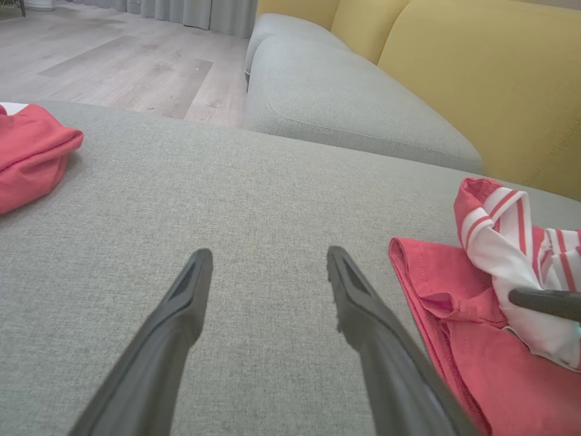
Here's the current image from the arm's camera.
depth gap pixel (43, 96) vs pixel (238, 261) ... 0.934 m
depth gap pixel (34, 61) vs pixel (108, 344) ... 1.268 m
distance camera to pixel (263, 248) ... 0.228 m
true distance pixel (238, 261) to pixel (262, 266) ... 0.018 m
